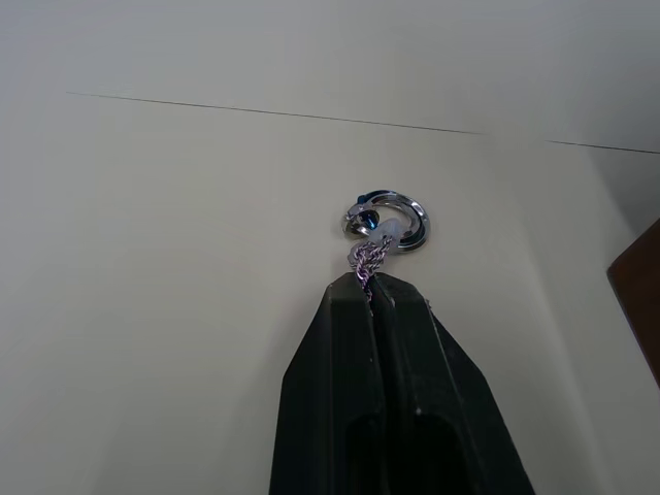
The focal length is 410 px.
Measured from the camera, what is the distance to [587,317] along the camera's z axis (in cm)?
10.9

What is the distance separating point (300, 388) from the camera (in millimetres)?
61

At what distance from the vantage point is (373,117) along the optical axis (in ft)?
0.54

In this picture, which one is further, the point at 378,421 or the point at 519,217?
the point at 519,217

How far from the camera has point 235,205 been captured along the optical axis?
12.8 cm

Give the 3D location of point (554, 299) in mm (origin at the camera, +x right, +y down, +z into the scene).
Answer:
(62, 15, 112)

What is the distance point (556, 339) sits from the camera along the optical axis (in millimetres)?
105

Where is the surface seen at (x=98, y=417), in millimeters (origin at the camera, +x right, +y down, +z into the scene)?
(-50, 37, 88)

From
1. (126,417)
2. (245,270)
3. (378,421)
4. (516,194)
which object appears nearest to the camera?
(378,421)

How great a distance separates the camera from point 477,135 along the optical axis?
0.525 ft

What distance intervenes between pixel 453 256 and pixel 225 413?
74 millimetres

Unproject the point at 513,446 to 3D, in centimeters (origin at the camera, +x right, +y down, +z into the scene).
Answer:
(2.5, 2.7, 5.6)

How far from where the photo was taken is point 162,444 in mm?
85

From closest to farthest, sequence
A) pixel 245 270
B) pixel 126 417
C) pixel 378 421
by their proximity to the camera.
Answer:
1. pixel 378 421
2. pixel 126 417
3. pixel 245 270

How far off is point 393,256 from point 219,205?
5.6 centimetres

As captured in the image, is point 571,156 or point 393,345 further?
point 571,156

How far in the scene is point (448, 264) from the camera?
0.12 meters

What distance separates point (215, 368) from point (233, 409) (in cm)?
1.1

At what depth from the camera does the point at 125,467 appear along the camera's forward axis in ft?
0.27

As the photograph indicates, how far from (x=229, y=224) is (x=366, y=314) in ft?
0.21

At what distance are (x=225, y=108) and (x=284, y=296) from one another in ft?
0.31

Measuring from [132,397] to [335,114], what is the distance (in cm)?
12.3

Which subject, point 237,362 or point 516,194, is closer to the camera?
point 237,362
